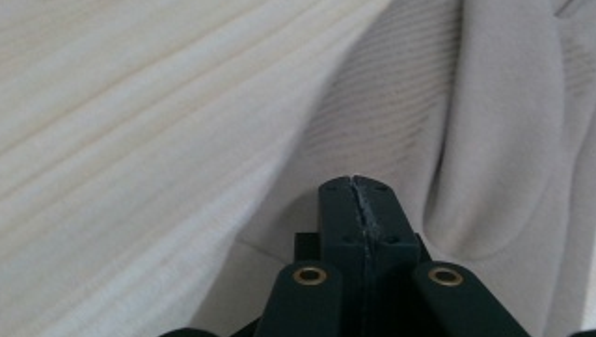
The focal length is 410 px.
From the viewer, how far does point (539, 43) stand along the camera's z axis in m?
0.143

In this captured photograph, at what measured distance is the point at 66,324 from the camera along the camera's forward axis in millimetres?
105

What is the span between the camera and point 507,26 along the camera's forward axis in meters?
0.146

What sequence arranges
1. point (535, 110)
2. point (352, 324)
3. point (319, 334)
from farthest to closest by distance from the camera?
1. point (535, 110)
2. point (352, 324)
3. point (319, 334)

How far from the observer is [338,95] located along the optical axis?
13.4 centimetres

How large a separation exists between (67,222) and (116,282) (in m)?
0.023

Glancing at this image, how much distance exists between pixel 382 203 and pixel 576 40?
4.92 inches

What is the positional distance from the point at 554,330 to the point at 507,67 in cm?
8.7

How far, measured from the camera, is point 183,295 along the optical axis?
0.108 meters

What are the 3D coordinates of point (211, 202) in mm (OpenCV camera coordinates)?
(-25, 10, 120)

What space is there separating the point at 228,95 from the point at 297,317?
0.305 feet

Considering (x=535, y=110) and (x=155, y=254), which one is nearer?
(x=155, y=254)

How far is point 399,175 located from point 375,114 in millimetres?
21

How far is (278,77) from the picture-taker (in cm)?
14.1

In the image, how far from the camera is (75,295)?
0.108 m

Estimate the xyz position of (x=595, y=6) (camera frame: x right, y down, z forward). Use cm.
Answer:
(12.2, -6.7, 16.3)

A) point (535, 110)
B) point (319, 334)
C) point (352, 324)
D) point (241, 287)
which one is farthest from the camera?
point (535, 110)

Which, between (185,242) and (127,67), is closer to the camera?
(185,242)

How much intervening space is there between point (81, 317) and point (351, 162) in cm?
8.2

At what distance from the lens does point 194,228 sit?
0.116 metres

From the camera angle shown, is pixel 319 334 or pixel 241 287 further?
pixel 241 287

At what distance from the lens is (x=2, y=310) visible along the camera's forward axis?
0.106 meters

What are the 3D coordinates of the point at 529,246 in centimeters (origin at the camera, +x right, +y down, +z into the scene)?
(6.9, 2.3, 11.5)
